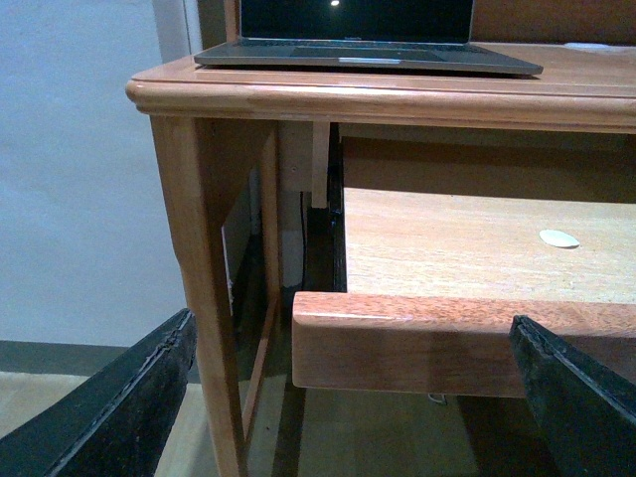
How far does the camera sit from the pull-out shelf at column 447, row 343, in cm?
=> 17.6 centimeters
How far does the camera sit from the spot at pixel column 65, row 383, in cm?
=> 89.9 centimeters
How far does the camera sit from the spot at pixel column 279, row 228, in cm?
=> 94.3 centimeters
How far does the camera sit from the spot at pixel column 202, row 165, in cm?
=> 34.8 centimeters
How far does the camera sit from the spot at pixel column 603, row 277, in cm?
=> 23.6 centimeters
